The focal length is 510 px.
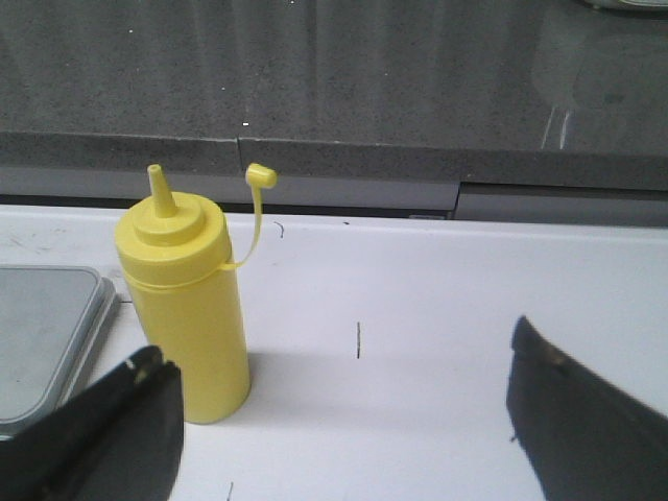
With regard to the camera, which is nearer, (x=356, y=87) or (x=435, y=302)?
(x=435, y=302)

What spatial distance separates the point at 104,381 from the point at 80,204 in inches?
20.81

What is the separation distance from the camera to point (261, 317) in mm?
449

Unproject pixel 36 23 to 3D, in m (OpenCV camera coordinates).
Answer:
(-0.409, -0.299, 0.719)

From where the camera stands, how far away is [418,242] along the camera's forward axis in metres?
0.527

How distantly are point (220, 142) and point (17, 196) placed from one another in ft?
0.816

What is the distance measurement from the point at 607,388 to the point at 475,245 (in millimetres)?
448

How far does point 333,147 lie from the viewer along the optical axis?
49.5cm

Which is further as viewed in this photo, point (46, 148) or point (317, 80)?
point (317, 80)

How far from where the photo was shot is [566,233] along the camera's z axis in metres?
0.542

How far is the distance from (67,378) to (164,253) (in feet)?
0.567

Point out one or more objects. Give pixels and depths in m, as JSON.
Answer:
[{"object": "bottle", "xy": [189, 303], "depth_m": 0.289}]

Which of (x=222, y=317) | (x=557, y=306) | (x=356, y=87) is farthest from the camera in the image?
(x=356, y=87)

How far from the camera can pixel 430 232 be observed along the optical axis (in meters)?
0.540

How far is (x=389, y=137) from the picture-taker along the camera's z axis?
1.647 feet

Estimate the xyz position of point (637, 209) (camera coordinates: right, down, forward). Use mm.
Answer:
(321, -31, 544)

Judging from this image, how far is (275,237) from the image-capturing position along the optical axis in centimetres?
53.0

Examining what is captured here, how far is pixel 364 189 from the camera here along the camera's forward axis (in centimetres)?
54.8
